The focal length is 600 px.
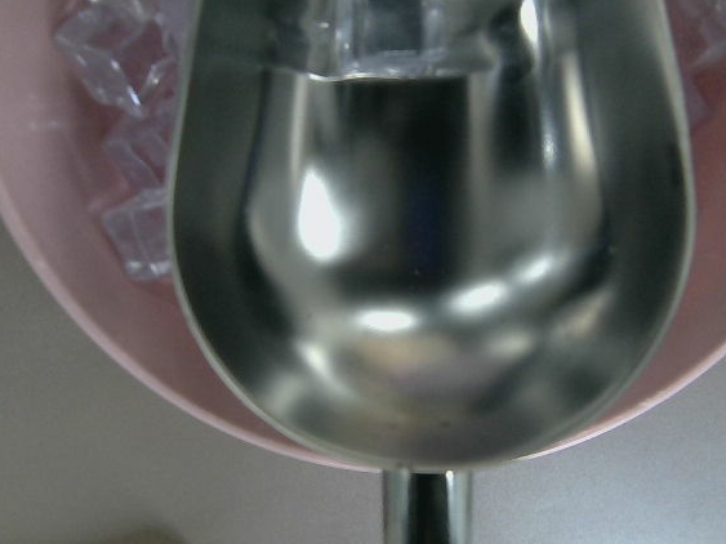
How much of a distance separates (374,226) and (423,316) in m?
0.024

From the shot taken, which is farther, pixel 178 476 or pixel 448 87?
pixel 178 476

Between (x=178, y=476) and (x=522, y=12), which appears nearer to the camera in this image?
(x=522, y=12)

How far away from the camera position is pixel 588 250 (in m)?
0.126

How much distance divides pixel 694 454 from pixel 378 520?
15.9 centimetres

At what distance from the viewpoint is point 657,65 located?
0.413 feet

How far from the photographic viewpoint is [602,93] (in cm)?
13.1

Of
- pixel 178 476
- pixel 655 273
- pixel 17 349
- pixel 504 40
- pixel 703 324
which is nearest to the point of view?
pixel 655 273

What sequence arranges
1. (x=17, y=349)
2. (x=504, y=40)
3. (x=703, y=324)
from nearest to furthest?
(x=504, y=40), (x=703, y=324), (x=17, y=349)

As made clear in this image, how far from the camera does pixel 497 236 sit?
0.132m

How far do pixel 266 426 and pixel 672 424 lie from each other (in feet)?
0.716

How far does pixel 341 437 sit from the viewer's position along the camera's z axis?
0.363ft

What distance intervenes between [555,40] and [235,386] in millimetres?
102

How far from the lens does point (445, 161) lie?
13.8cm

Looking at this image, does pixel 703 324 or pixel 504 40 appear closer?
pixel 504 40

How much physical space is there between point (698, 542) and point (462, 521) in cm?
27.7

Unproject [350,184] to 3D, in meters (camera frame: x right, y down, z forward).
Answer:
(-0.003, -0.020, 0.138)

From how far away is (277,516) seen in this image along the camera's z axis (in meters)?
0.290

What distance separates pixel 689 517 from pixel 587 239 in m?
0.256

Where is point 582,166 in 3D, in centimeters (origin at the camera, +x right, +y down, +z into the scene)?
(4.8, -2.3, 13.1)

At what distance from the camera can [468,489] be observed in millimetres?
113

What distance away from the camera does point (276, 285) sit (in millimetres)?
126

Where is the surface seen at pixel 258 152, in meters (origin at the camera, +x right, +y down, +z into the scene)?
(-0.023, -0.026, 0.132)
